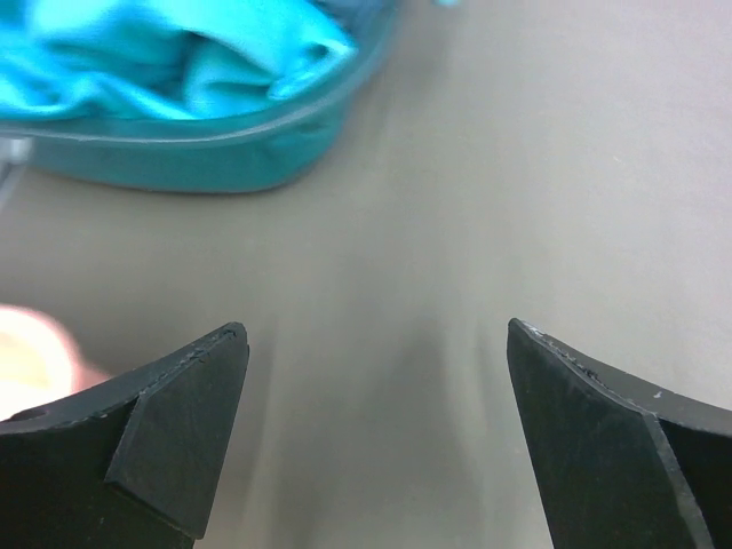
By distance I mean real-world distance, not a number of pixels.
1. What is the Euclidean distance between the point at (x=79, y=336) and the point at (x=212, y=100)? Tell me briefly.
About 123 mm, straight-line.
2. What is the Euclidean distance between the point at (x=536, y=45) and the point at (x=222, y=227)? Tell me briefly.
About 224 mm, straight-line.
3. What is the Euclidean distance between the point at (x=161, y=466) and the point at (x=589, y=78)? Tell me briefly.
About 293 mm, straight-line.
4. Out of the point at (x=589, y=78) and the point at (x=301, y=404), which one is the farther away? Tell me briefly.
Farther: the point at (x=589, y=78)
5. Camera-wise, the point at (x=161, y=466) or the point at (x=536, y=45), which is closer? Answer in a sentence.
The point at (x=161, y=466) is closer to the camera.
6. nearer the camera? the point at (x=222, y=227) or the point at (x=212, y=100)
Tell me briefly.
Looks like the point at (x=212, y=100).
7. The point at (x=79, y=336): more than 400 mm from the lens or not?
No.
